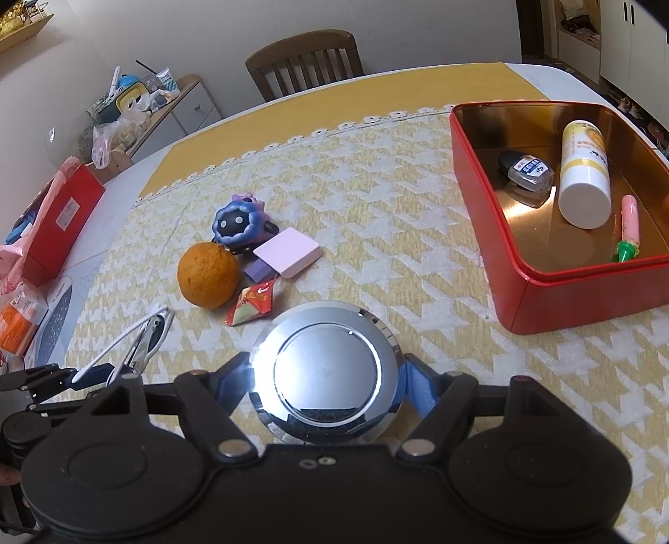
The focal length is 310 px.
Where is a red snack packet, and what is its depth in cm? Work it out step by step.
Position in the image: (250, 306)
Edges: (245, 288), (255, 319)
Size in the image = sqrt((255 - 245)^2 + (319 - 288)^2) = 33 px
True size ≈ 2.4 cm
Depth = focal length * true size / size in the image = 310 * 2.4 / 33 = 22.5 cm
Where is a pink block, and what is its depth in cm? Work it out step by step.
Position in the image: (287, 252)
Edges: (270, 265), (310, 236)
Size in the image = sqrt((310 - 270)^2 + (265 - 236)^2) = 49 px
True size ≈ 4.0 cm
Depth = focal length * true size / size in the image = 310 * 4.0 / 49 = 25.3 cm
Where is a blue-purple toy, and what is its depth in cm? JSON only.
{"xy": [238, 221], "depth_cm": 24.7}
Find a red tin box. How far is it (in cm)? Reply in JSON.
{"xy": [535, 293], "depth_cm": 12.8}
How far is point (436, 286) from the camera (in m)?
0.20
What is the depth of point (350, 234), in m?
0.25
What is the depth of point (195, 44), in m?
0.83
